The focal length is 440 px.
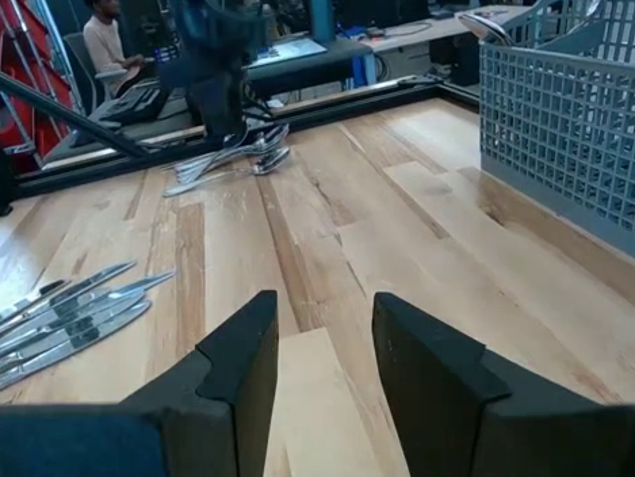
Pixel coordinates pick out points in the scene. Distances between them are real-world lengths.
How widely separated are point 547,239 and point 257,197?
12.20 inches

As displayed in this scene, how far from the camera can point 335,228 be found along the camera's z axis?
0.436 metres

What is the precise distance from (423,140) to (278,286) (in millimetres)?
338

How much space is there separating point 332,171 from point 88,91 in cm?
262.1

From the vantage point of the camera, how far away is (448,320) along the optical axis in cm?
30.5

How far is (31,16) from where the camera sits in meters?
2.148

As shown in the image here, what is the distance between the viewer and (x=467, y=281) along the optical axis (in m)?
0.337

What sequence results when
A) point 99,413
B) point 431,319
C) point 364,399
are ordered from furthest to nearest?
point 364,399 > point 431,319 > point 99,413

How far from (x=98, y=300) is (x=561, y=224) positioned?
0.410m

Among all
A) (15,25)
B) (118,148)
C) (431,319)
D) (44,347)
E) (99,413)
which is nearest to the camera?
(99,413)

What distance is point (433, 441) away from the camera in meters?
0.075

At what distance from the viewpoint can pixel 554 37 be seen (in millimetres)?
434

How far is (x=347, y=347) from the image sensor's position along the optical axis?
0.296 meters

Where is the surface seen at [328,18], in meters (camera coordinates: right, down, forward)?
(0.026, -0.557, 1.116)

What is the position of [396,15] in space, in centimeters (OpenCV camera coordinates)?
(55.8, -159.7, 318.8)

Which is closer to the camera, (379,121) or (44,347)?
(44,347)

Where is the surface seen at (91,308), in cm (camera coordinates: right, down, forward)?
(-20.2, 6.2, 37.9)

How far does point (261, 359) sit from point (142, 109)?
105.8cm

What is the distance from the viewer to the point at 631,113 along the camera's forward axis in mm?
303

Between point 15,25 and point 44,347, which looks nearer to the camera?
point 44,347

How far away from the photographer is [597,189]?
0.346 m

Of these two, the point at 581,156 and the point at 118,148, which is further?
the point at 118,148

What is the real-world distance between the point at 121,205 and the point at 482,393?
597 mm
